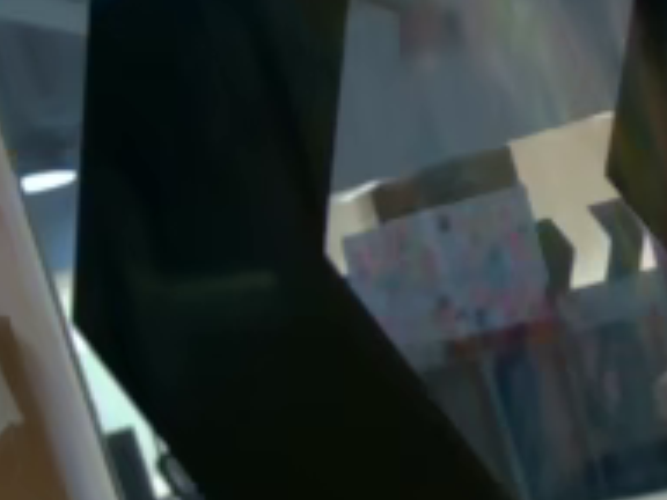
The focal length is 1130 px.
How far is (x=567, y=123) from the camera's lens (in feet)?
2.449

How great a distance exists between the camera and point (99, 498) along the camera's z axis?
88.1 centimetres

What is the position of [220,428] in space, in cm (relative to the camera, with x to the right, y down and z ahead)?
(-7.9, 13.3, 87.3)

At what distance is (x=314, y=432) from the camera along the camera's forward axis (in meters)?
0.840

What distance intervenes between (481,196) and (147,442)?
322mm

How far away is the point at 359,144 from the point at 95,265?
229mm

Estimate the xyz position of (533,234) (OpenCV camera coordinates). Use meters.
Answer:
(0.134, -0.012, 0.761)

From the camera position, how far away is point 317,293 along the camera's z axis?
2.730 feet

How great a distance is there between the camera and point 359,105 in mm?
810

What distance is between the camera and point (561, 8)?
2.442 feet

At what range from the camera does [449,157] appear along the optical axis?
784 mm

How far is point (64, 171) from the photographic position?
35.96 inches

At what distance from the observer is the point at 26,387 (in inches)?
33.74

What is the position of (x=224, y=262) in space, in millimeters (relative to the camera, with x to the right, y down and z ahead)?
(-73, 10, 862)
